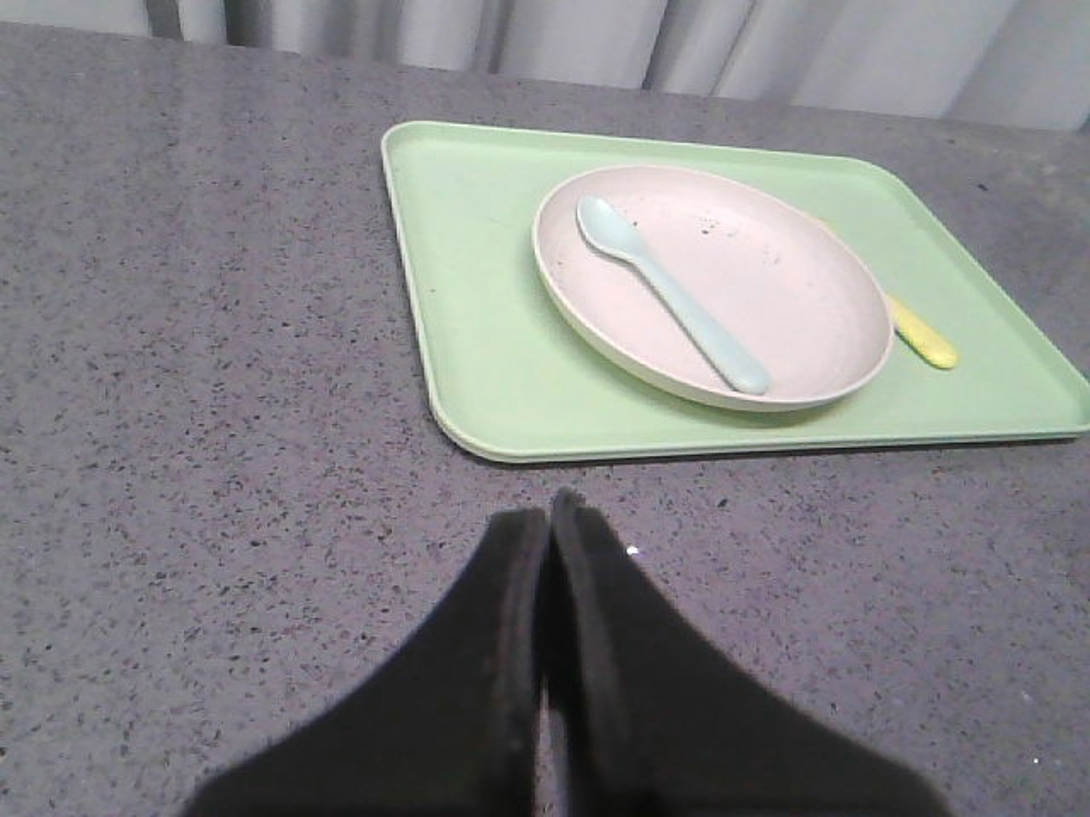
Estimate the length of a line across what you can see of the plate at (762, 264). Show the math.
Physical size ≈ 19.4 cm
Edges: (533, 226), (888, 353)
Size in pixels = sqrt((888 - 533)^2 + (353 - 226)^2) = 377 px
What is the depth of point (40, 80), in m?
0.480
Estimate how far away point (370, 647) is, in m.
0.287
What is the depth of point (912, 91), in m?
0.730
